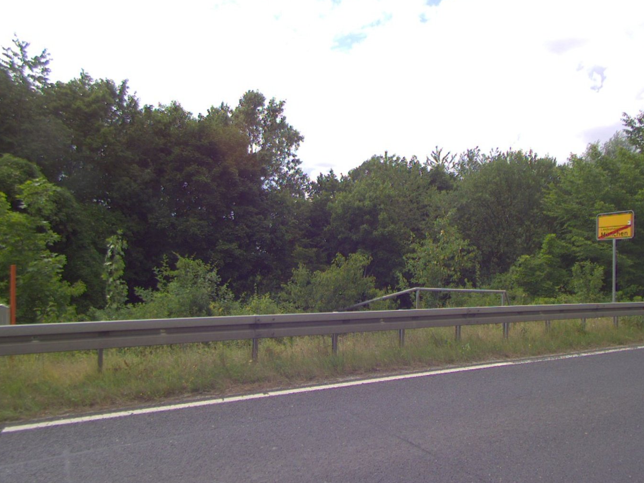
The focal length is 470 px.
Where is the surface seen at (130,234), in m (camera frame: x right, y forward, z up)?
(-10.04, 24.62, 0.33)

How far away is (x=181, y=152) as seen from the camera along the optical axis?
86.5 ft

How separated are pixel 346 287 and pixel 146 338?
16.1ft

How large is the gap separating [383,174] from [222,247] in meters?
11.5

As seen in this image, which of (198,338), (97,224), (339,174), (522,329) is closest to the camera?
(198,338)

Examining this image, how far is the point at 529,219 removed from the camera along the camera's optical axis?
22567 millimetres

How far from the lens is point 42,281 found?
9.79m

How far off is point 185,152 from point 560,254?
19989 mm

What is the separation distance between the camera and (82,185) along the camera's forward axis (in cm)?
2549

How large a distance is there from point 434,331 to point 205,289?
18.1 feet

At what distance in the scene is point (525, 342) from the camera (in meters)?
8.39

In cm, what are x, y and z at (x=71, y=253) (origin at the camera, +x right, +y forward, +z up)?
(-1151, 2159, -54)

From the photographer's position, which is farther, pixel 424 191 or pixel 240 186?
pixel 424 191

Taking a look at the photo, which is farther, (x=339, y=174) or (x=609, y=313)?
(x=339, y=174)

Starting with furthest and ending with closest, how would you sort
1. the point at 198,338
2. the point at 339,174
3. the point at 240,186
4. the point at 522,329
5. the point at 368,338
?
the point at 339,174 → the point at 240,186 → the point at 522,329 → the point at 368,338 → the point at 198,338

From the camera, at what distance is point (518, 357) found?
7522 millimetres

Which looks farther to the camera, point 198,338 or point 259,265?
point 259,265

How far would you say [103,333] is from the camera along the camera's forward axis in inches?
212

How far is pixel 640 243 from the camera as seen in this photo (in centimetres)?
1827

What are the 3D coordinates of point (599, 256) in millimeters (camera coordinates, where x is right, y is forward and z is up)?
(10840, 18264, -570)

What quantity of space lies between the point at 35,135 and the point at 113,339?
22.5 metres

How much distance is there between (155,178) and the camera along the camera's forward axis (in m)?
27.7

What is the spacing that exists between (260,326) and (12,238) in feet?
23.5
